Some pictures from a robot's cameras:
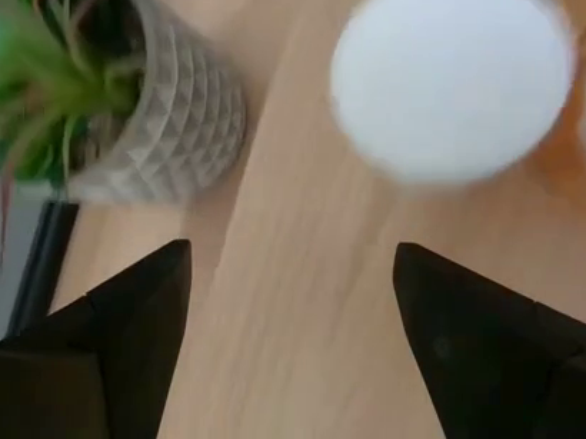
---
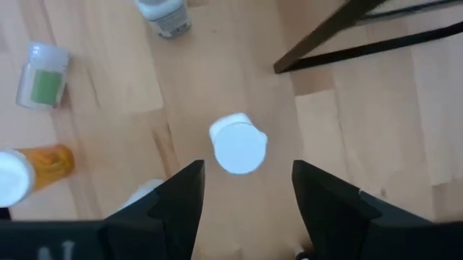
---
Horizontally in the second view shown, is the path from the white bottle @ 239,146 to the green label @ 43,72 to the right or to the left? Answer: left
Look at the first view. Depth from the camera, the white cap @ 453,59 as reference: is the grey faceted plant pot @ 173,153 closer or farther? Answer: farther
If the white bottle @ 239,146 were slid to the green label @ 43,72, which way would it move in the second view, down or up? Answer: up
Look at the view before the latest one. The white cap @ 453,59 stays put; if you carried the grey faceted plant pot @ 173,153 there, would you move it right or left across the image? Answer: right
